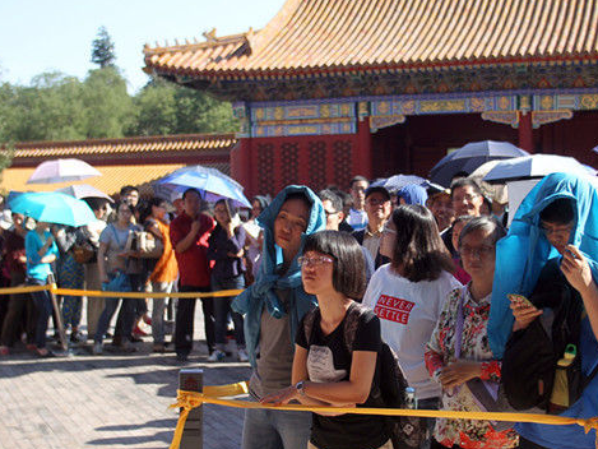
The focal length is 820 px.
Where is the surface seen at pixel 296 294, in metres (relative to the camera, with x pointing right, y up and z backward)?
(-0.01, -0.31, -3.66)

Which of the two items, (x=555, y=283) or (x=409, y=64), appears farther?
(x=409, y=64)

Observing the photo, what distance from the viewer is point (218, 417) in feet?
21.6

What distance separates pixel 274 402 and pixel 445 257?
1175 mm

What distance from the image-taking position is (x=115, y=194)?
24185 millimetres

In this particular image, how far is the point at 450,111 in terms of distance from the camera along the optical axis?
1666 cm

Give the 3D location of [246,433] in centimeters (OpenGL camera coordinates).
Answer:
(-23, -92, -362)

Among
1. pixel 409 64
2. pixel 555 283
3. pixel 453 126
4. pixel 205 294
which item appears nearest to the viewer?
pixel 555 283

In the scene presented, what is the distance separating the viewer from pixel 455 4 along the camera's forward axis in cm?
1824

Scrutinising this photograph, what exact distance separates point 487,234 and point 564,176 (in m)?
0.68

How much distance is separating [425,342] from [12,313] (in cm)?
655

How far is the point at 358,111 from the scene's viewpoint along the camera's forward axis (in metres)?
16.8

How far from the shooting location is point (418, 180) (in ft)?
30.7

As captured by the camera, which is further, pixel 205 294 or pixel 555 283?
pixel 205 294

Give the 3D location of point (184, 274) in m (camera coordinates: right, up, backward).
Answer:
(-1.24, -0.55, -8.88)

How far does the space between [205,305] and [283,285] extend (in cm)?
548

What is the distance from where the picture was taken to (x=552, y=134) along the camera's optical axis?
1865 cm

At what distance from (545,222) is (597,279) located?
0.89ft

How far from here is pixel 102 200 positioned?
11086mm

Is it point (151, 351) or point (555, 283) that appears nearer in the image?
point (555, 283)

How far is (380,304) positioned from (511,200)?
5.33 ft

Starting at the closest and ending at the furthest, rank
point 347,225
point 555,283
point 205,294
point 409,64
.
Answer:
point 555,283 < point 347,225 < point 205,294 < point 409,64

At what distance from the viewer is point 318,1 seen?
63.1 ft
